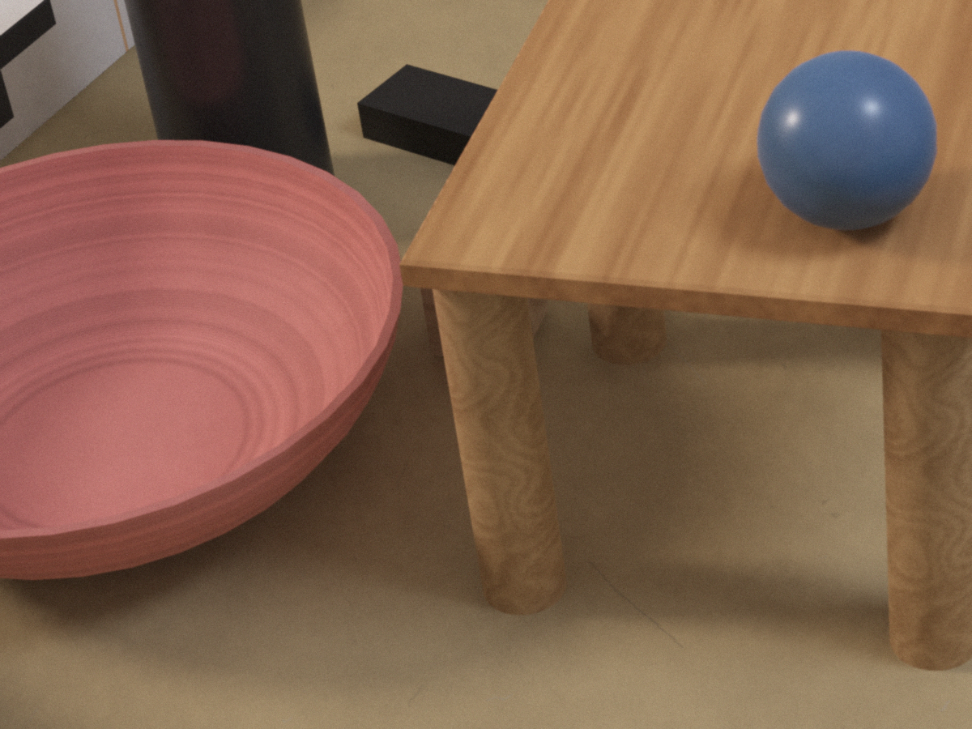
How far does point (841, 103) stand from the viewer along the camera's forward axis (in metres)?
0.523

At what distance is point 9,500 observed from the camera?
2.238 ft

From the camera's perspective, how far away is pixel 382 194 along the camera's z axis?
790 millimetres

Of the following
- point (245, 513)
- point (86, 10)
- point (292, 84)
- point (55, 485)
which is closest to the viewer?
point (245, 513)

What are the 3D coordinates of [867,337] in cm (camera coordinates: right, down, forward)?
(11.0, -0.8, 70.0)

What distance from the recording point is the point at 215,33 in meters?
0.726

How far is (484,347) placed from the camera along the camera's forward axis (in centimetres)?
57.3

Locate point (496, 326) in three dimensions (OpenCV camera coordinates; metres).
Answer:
(0.002, -0.009, 0.570)

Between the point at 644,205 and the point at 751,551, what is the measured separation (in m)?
0.114

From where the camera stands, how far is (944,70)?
1.959 ft

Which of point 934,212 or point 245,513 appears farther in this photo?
point 245,513

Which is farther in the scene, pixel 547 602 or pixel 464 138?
pixel 464 138

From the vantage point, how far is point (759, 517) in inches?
25.38

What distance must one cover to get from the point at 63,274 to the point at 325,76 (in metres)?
0.152

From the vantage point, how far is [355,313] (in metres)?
0.696

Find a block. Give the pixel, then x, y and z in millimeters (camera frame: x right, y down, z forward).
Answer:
[424,112], at (-20, -83, 800)

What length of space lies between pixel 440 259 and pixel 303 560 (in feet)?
0.418

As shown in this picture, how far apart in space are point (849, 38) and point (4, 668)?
0.892ft
